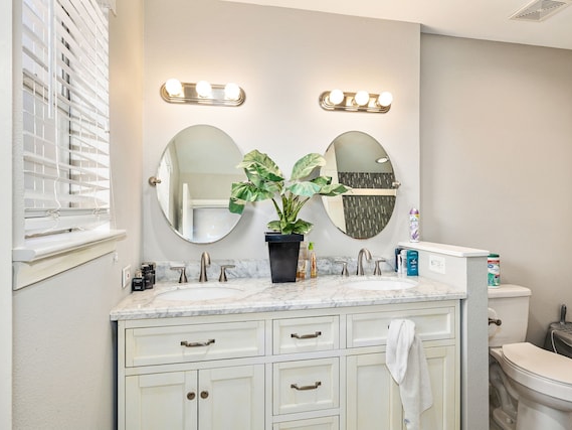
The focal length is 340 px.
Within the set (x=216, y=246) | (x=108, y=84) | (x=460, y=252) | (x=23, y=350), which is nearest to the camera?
(x=23, y=350)

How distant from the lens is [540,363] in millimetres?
1882

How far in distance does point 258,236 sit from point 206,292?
0.48 metres

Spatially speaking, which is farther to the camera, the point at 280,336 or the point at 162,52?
the point at 162,52

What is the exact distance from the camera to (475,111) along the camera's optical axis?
2554mm

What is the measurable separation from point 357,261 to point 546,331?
173 centimetres

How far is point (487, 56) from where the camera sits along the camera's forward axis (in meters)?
2.58

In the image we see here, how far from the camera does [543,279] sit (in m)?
2.64

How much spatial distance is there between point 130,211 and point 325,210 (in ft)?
3.83

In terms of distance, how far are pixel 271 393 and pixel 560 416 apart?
155cm

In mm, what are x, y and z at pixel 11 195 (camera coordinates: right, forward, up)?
(-543, 689, 38)

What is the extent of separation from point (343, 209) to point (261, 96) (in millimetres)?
908

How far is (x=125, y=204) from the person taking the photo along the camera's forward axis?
1676 millimetres

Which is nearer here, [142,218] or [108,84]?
[108,84]

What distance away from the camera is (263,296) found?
167 centimetres

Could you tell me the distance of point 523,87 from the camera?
104 inches

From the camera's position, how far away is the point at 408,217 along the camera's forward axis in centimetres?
236

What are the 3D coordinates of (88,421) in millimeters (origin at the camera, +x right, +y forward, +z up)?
(-655, 1152, -686)

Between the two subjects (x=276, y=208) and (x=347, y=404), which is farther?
(x=276, y=208)

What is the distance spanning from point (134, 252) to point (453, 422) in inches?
75.1

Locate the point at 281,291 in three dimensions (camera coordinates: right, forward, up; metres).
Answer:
(-0.02, 1.77, -0.40)

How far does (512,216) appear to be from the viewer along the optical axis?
8.56ft

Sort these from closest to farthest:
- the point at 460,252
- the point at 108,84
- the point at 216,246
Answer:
the point at 108,84 < the point at 460,252 < the point at 216,246
